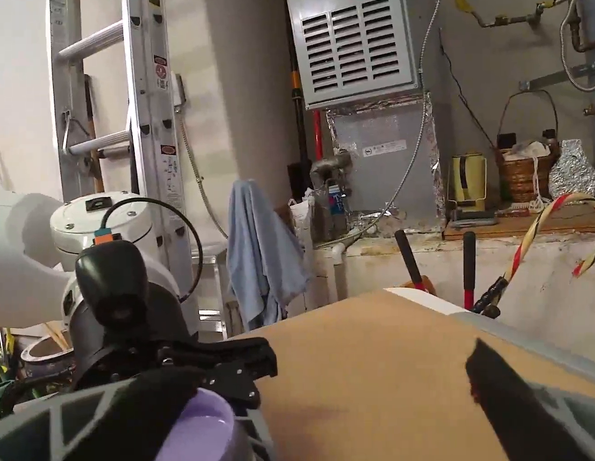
**Question:** Please report the distance between the lens and the point at (285, 331).
Options: 1.4 ft | 5.5 ft | 2.2 ft | 3.4 ft
**Answer:** 1.4 ft

**Question:** Quick one: depth of the point at (457, 55)?
Options: 48.5 ft | 11.7 ft | 5.8 ft | 23.9 ft
**Answer:** 5.8 ft

**Question:** How far away does the point at (561, 43) sit from the point where this was shot?
Options: 2.5 ft | 4.9 ft
**Answer:** 4.9 ft

**Question:** Quick one: the point at (503, 270) or the point at (534, 163), which is farther out from the camera?
Options: the point at (503, 270) | the point at (534, 163)
**Answer:** the point at (534, 163)

